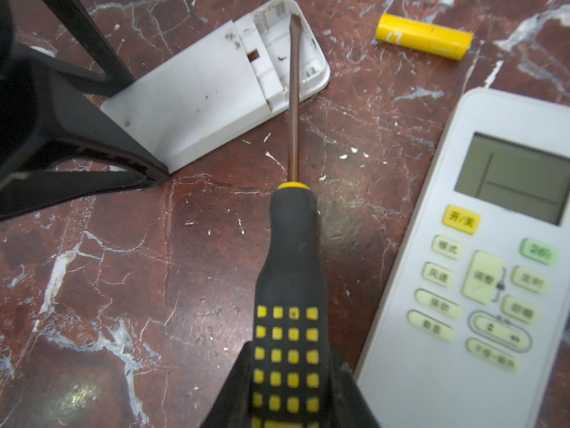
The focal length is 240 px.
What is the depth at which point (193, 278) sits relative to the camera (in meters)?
0.129

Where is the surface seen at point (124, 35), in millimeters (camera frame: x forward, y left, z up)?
(167, 110, 115)

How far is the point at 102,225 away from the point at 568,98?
246mm

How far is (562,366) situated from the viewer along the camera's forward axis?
9.3cm

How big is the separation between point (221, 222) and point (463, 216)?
110 millimetres

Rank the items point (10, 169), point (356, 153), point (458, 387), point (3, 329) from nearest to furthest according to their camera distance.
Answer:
point (10, 169)
point (458, 387)
point (356, 153)
point (3, 329)

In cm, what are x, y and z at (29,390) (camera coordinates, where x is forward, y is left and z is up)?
(13.9, 14.8, -9.5)

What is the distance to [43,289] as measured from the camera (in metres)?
0.148

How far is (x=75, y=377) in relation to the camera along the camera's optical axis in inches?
5.29

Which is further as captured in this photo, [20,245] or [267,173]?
[20,245]

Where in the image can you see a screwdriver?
[294,277]

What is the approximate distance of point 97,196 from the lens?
5.91 inches

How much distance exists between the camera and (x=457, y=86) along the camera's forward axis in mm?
118

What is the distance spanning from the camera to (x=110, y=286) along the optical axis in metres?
0.139

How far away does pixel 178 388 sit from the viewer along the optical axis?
12.2cm

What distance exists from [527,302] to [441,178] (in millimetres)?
50

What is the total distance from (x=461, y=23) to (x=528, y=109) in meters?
0.059

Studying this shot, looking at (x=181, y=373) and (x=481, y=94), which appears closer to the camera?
(x=481, y=94)
